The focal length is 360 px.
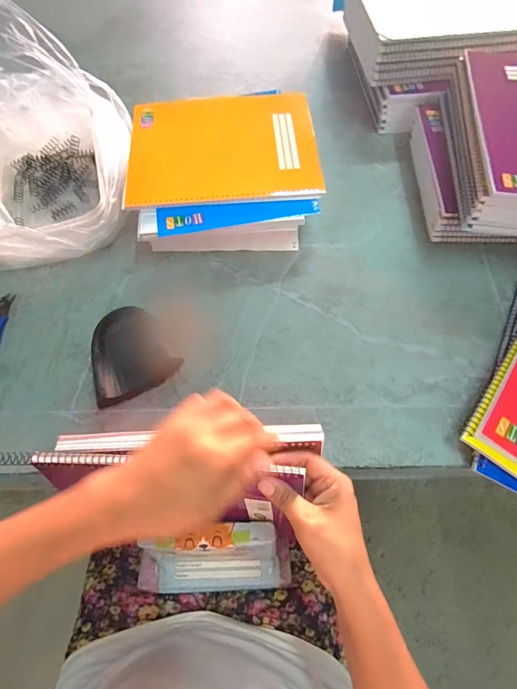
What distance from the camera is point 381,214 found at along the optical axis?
0.505 metres

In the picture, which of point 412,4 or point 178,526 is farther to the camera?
point 412,4

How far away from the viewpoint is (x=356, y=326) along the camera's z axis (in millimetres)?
443

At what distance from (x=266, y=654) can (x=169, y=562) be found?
0.504 ft

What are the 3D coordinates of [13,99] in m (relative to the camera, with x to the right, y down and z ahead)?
(-0.363, -0.364, 0.541)

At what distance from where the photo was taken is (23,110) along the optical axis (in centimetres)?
55.4

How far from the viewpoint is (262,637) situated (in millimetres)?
409

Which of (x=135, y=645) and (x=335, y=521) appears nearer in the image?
(x=335, y=521)

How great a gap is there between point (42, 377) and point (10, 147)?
38.2 centimetres

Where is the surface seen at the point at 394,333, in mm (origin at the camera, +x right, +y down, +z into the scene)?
(163, -14, 437)

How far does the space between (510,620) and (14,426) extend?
4.408 feet

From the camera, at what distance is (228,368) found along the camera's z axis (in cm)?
42.3

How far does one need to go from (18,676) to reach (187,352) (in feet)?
4.145

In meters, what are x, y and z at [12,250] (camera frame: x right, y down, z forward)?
(-0.301, -0.115, 0.444)

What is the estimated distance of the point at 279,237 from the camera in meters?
0.495

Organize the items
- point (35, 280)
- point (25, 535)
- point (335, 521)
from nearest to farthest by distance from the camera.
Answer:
point (25, 535) < point (335, 521) < point (35, 280)

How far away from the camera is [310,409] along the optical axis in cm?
40.1

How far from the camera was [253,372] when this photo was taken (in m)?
0.421

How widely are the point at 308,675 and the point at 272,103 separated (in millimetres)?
717

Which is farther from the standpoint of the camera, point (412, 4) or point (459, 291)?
point (412, 4)

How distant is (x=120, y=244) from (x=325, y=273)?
0.282 metres

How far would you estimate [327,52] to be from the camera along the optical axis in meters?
0.713

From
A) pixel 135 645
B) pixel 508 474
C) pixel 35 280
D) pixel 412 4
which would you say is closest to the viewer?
pixel 508 474
